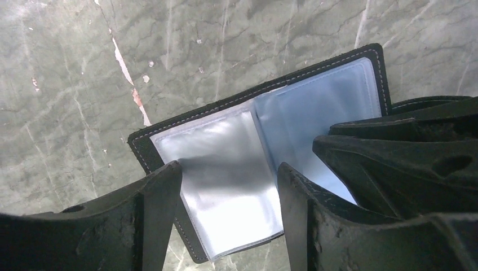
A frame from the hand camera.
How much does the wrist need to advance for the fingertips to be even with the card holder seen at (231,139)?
9 millimetres
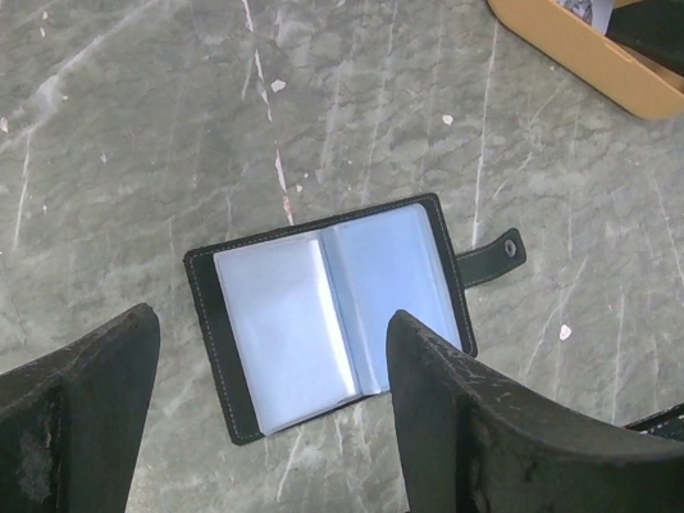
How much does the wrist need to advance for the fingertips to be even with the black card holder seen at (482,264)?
132 millimetres
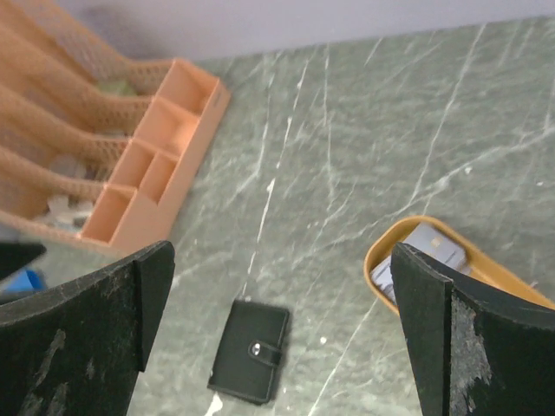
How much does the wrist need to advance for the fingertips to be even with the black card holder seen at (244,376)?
43 millimetres
